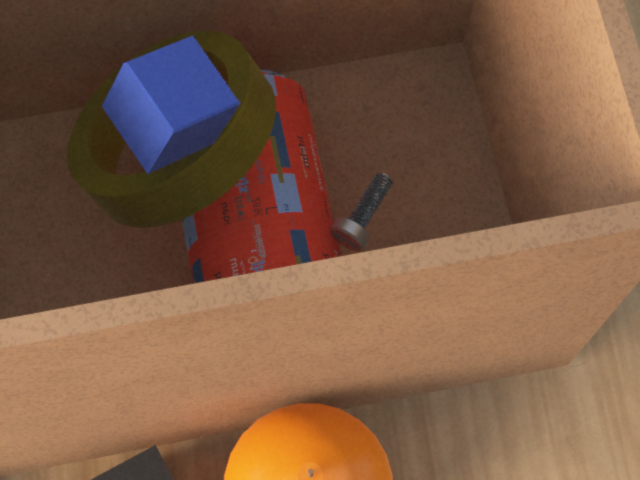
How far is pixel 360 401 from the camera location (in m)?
0.675

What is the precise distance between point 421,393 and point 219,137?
18.4 cm

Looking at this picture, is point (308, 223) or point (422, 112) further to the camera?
point (422, 112)

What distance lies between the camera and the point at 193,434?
66.7 cm

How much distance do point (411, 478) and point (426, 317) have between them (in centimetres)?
15.7

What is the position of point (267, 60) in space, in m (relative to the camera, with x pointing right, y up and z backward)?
(-0.028, 0.096, -0.725)

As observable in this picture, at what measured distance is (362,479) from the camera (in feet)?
1.991

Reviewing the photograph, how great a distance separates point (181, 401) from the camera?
0.595m

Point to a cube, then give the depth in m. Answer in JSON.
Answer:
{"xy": [170, 103], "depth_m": 0.546}

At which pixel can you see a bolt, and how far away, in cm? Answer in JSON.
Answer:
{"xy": [362, 214], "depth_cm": 65.1}

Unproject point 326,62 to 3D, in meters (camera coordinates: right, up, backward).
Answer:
(0.004, 0.098, -0.742)

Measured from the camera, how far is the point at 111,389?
0.550 meters

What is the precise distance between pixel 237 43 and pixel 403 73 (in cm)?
14.6

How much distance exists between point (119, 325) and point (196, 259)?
18.3 centimetres

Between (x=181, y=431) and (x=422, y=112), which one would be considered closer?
(x=181, y=431)

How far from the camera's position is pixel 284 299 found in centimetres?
48.0

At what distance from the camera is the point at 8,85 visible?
69.2cm

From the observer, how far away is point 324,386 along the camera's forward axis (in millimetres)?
626

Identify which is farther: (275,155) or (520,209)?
(520,209)
